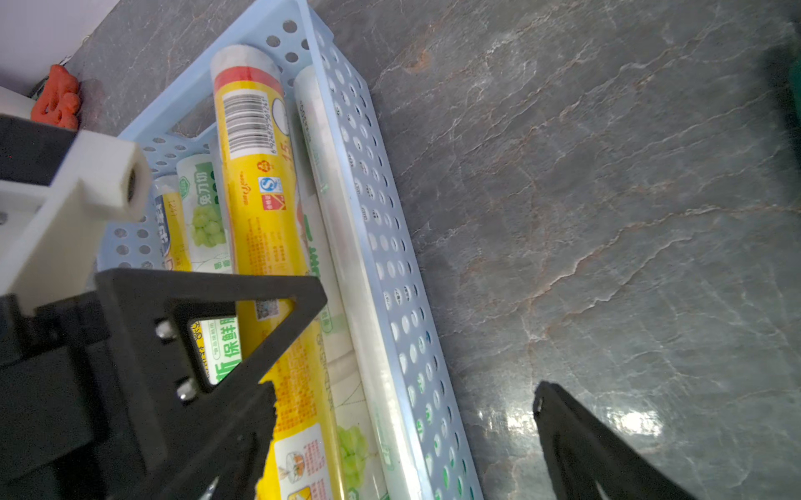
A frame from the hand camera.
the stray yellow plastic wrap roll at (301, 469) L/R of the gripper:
left
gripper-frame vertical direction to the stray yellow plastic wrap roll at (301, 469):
down
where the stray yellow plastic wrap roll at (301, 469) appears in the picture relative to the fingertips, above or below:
below
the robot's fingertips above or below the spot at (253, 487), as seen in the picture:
above
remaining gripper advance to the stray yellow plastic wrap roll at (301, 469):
0.3 inches
